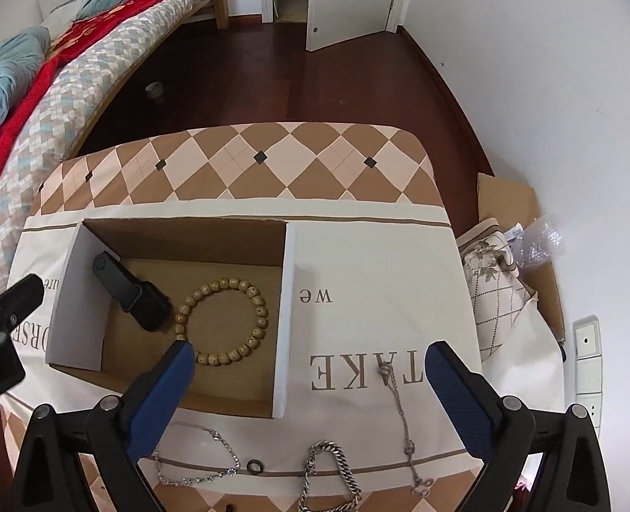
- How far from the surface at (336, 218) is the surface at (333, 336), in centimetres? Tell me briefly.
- About 11.0 cm apart.
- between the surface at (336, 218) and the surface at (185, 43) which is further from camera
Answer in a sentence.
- The surface at (185, 43), it's more distant.
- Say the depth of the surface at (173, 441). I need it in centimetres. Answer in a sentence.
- The surface at (173, 441) sits about 17.1 cm away.
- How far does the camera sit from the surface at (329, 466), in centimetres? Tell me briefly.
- 17.6 cm, roughly.
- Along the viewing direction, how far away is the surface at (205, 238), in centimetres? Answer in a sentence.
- It's about 19.7 cm away.
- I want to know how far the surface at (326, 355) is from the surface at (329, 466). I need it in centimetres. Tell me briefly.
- 9.5 cm or so.
